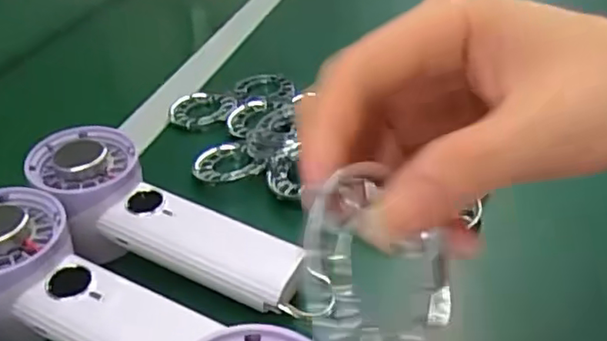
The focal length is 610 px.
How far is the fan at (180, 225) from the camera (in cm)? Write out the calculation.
Edges: (37, 144), (302, 316)
Actual span ≈ 18.1 cm
Span in the image = √((302 − 37)² + (316 − 144)²) = 316 px
Distance = focal length × actual span ÷ span in the image = 610 × 18.1 ÷ 316 = 34.9 cm
